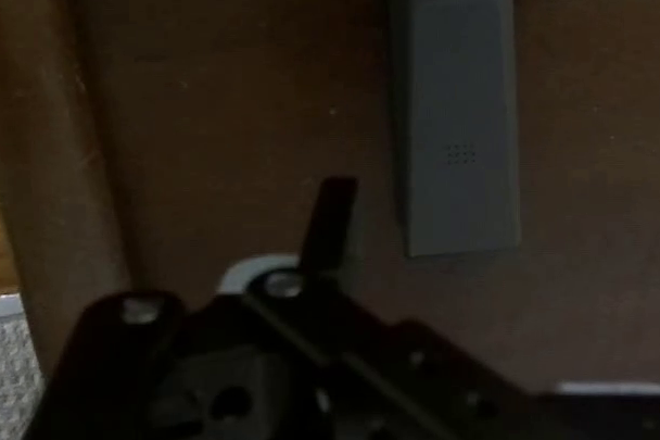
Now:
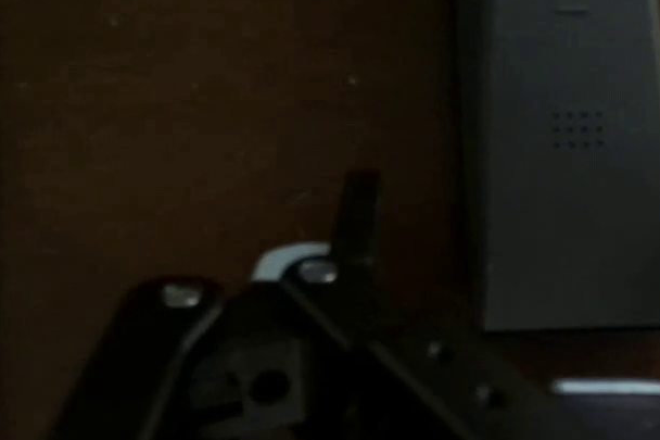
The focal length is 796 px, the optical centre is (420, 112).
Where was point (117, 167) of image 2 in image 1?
[199, 171]
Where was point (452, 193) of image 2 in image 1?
[392, 174]
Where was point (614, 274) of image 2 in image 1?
[479, 226]
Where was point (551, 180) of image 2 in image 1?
[446, 181]
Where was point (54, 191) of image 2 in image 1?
[165, 186]
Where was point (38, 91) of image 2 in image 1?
[145, 130]
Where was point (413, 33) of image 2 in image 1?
[366, 81]
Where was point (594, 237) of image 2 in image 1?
[468, 208]
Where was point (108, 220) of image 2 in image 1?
[198, 200]
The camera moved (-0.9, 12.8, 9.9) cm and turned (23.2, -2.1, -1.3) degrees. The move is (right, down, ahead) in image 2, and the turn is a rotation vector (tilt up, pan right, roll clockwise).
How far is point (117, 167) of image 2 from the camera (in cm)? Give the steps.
Same point in image 1: (199, 171)
Lens distortion: small
With the camera's turn undone = (199, 171) rotated by (-23.2, 2.1, 1.3) degrees = (200, 517)
Shift in y = 517 − 167 = 350 px
Pixels from centre = 517 − 112 = 405 px
Depth = (focal length × move down − pixels from centre × move ahead) ÷ shift = (796 × 12.8 − 405 × 9.9) ÷ 350 = (10188.8 − 4009.5) ÷ 350 = 6179.3 ÷ 350 = 17.7 cm
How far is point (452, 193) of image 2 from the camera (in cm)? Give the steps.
Same point in image 1: (392, 174)
Lens distortion: small
With the camera's turn undone = (392, 174) rotated by (-23.2, 2.1, 1.3) degrees = (414, 528)
Shift in y = 528 − 193 = 335 px
Pixels from centre = 528 − 112 = 416 px
Depth = (focal length × move down − pixels from centre × move ahead) ÷ shift = (796 × 12.8 − 416 × 9.9) ÷ 335 = (10188.8 − 4118.4) ÷ 335 = 6070.4 ÷ 335 = 18.1 cm
